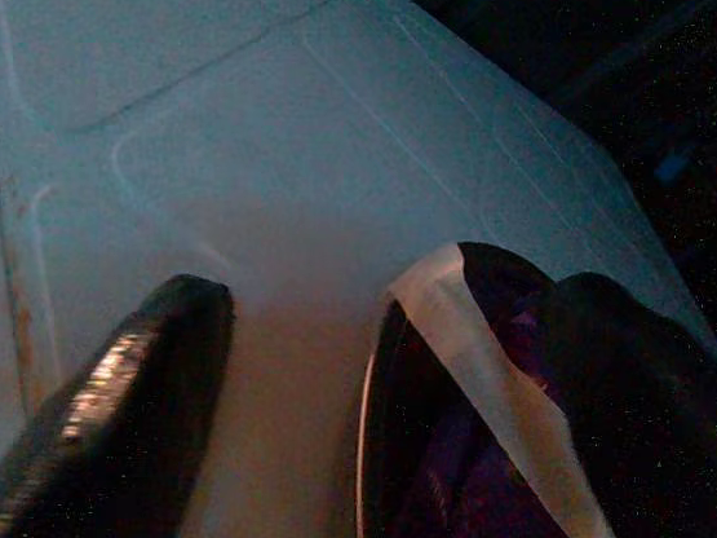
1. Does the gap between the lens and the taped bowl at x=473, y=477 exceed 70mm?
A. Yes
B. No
A
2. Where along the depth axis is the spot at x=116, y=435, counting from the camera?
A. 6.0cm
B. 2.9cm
A
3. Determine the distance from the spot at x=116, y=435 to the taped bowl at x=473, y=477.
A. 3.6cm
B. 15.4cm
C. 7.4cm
C
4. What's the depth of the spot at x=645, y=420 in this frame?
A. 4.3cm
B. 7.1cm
B
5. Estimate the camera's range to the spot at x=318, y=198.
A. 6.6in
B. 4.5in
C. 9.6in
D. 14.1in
A
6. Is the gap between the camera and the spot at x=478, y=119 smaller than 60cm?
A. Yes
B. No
A
